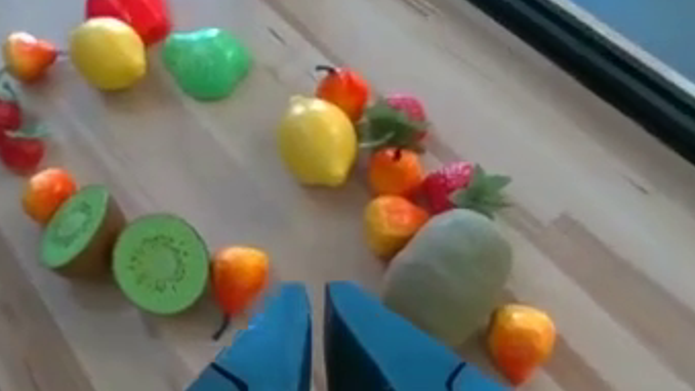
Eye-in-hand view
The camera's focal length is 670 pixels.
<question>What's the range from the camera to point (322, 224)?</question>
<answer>about 14.4 inches</answer>
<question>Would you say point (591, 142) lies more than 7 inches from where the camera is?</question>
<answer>yes</answer>
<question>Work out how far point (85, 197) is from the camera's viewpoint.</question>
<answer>about 13.5 inches</answer>
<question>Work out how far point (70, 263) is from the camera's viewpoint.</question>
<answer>about 12.6 inches</answer>
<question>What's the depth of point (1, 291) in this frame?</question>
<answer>about 13.8 inches</answer>
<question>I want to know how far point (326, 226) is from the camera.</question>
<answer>about 14.3 inches</answer>
